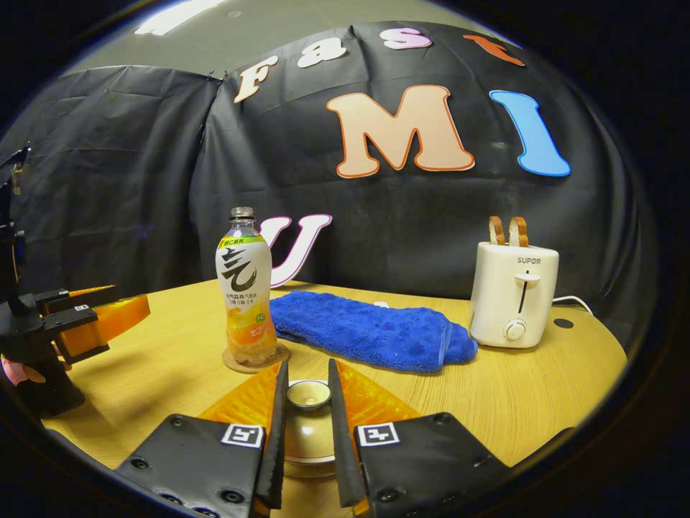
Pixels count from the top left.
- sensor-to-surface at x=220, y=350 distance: 286 millimeters
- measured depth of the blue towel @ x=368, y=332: 330 millimeters
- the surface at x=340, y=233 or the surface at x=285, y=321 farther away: the surface at x=340, y=233
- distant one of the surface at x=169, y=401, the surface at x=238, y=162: the surface at x=238, y=162
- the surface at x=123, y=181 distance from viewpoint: 577 millimeters
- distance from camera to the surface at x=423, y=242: 606 millimeters
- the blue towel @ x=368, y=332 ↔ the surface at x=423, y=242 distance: 372 millimeters
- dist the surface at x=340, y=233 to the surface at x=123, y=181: 956 millimeters
